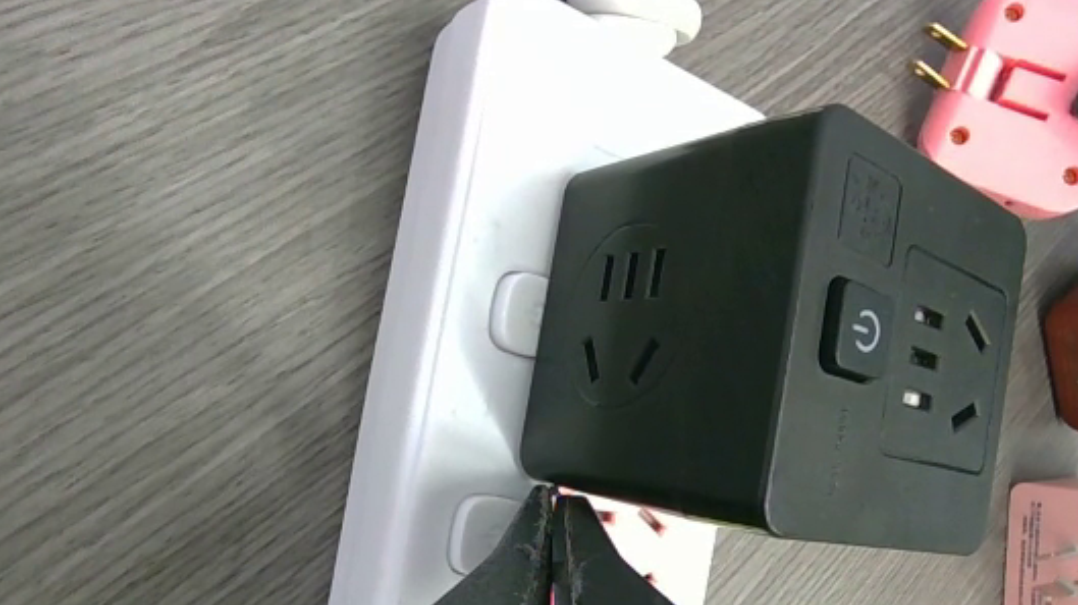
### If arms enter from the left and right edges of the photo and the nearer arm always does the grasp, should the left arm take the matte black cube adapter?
no

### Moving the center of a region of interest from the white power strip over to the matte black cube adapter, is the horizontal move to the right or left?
right

